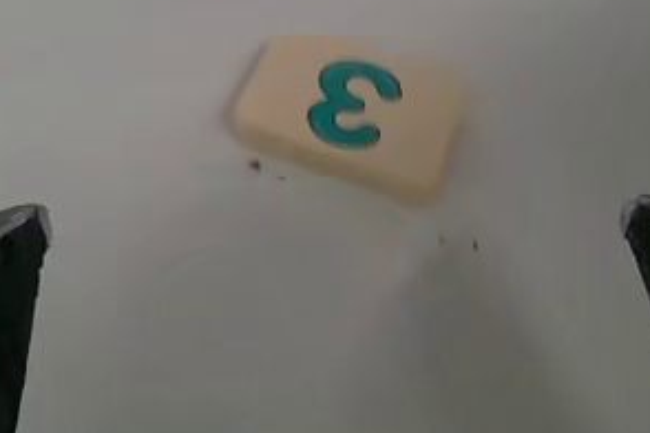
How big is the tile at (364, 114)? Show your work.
Real size: about 3.7 cm
Edge pixels: (249, 76), (453, 144)
Apparent size = sqrt((453 - 249)^2 + (144 - 76)^2) = 215 px
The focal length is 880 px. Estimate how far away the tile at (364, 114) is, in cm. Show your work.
Depth = focal length * real size / apparent size = 880 * 3.7 / 215 = 15.1 cm
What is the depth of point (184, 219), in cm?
13.2
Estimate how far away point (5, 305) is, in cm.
8.6
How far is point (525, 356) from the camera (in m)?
0.121
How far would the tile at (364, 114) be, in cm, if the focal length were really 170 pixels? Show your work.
Depth = focal length * real size / apparent size = 170 * 3.7 / 215 = 2.9 cm
